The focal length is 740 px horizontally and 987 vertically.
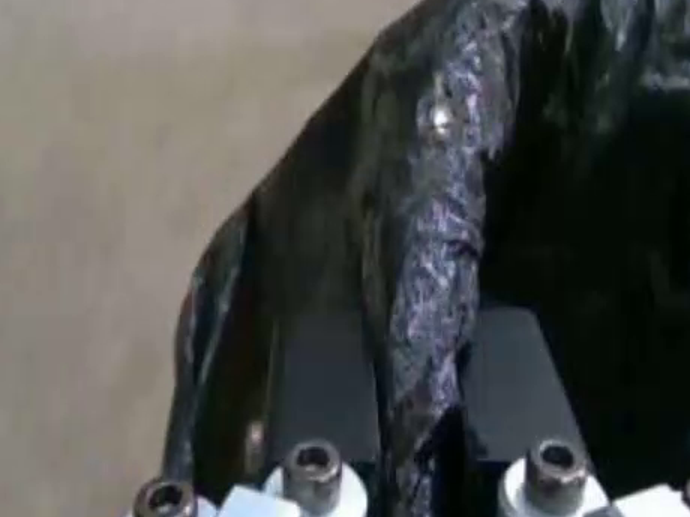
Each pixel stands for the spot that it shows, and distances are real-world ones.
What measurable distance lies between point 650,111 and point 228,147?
1.413 ft

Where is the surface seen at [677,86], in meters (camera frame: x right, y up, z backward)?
(0.082, 0.032, -0.183)

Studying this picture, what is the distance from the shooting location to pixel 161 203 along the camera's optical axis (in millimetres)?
507

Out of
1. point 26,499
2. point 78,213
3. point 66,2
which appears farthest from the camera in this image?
point 66,2

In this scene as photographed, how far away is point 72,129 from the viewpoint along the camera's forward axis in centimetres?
48.1

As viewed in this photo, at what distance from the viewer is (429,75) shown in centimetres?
13.5

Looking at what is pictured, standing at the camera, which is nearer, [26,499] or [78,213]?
[26,499]

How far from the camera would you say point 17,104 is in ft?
1.513

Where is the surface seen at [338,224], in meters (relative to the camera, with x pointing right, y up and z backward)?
(-0.001, 0.005, -0.149)

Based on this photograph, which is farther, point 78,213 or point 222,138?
point 222,138

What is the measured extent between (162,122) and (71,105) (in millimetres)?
71

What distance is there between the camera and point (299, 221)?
0.160 meters

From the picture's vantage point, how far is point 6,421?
1.227 feet

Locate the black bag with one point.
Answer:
[686,234]

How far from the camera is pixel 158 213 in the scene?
50.1cm

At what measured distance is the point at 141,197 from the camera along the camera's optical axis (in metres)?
0.499

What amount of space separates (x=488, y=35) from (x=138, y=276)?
0.366 meters

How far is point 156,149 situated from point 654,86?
40.4 cm
